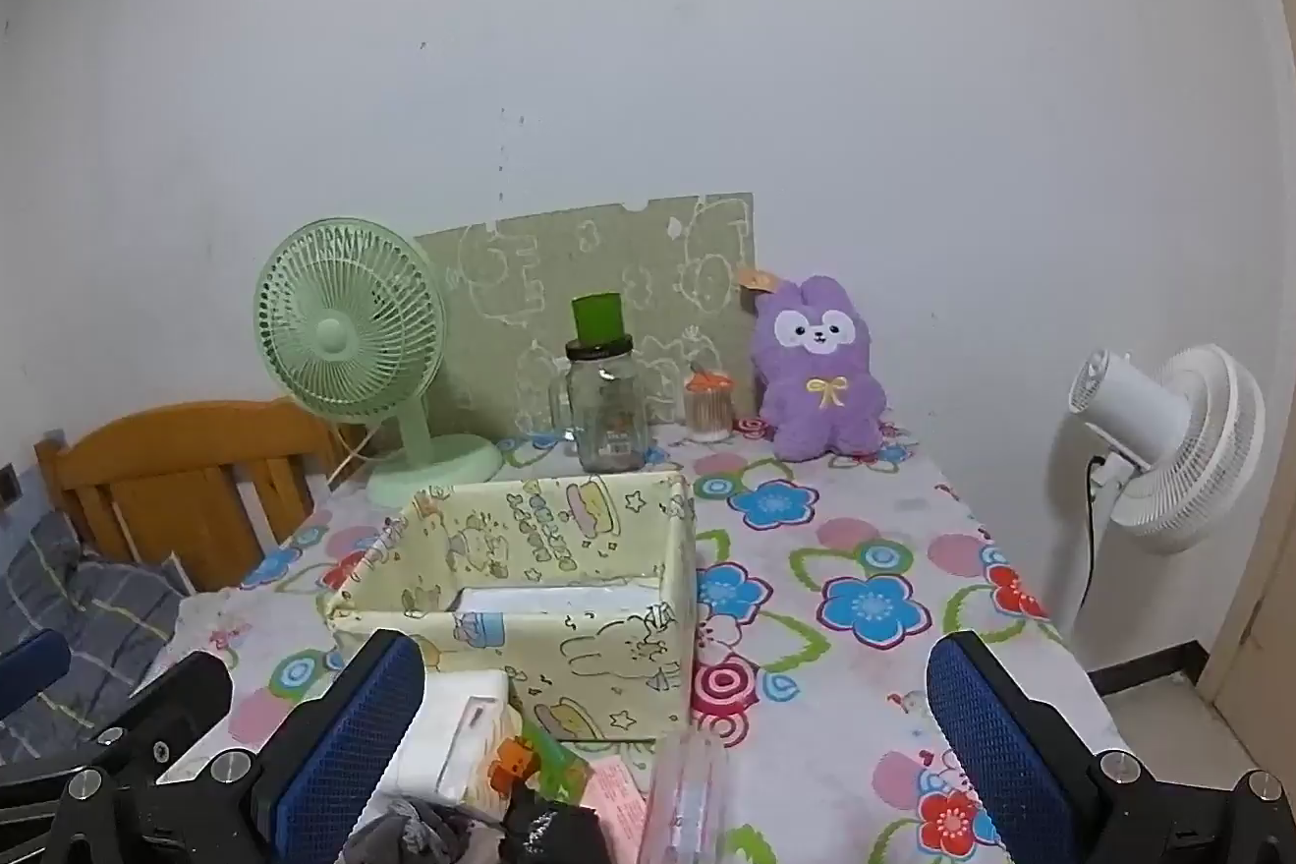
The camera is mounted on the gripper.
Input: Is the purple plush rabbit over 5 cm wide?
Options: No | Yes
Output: Yes
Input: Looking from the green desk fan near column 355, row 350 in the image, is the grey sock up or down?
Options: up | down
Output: down
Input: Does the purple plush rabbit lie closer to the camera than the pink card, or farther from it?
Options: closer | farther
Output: farther
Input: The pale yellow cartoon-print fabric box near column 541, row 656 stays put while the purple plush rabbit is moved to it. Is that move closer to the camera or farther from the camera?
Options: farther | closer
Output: closer
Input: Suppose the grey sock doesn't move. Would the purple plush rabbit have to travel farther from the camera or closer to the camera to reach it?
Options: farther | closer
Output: closer
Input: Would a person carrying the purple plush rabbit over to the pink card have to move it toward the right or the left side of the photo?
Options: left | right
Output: left
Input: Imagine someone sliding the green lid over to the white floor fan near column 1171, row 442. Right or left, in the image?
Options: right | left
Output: right
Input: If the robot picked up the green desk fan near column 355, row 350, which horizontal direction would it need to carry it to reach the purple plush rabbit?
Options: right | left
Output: right
